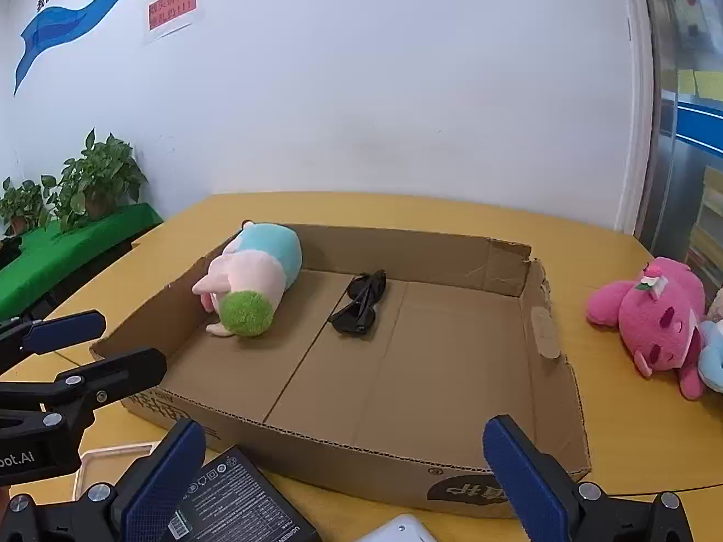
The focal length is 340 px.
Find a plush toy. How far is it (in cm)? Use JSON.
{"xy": [246, 282], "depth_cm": 38.7}
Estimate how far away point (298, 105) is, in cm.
83.7
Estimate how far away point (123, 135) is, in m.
1.034
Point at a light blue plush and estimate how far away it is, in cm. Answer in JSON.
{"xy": [276, 240], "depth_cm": 44.8}
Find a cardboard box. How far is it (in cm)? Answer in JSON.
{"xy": [383, 416], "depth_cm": 32.2}
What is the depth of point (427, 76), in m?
0.689
